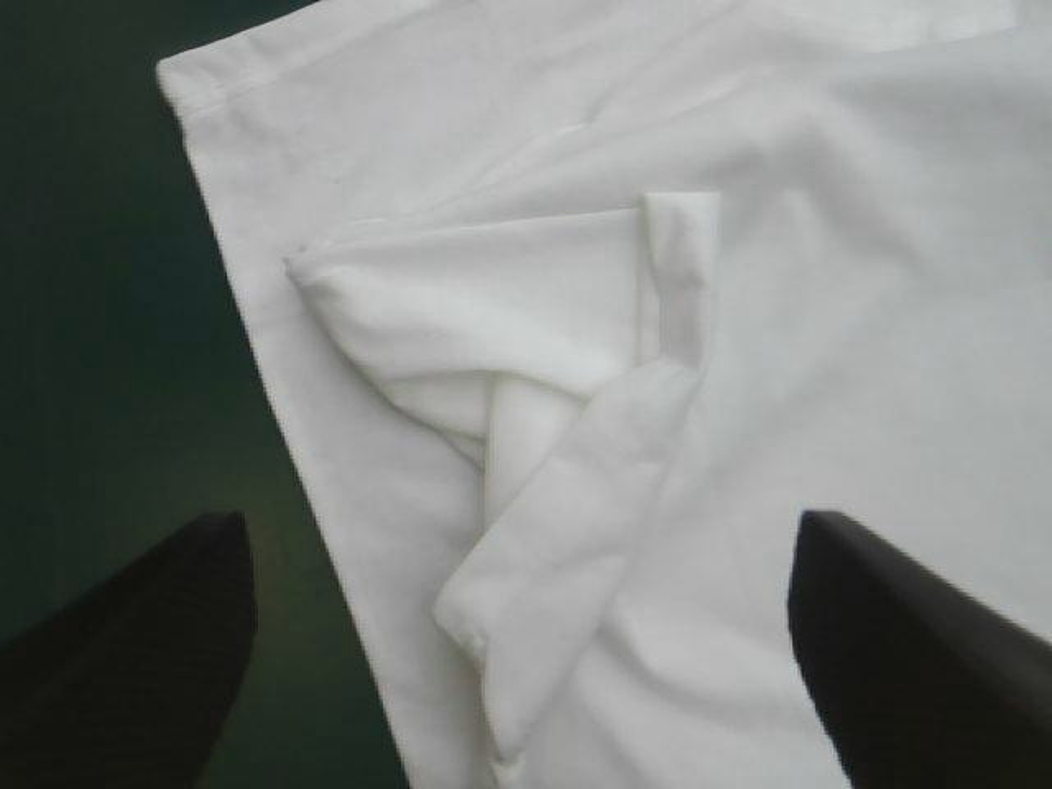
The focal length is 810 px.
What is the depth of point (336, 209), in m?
0.305
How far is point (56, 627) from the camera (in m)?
0.085
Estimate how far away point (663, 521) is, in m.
0.300
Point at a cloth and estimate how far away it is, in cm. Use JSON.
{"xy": [687, 272], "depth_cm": 30.1}
